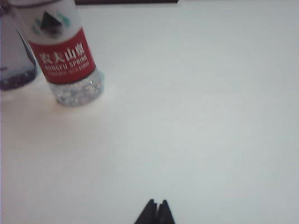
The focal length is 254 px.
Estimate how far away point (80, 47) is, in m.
0.295
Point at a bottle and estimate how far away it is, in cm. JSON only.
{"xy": [62, 48], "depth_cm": 28.0}
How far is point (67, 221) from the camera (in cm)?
21.4
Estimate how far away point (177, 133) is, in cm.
27.9
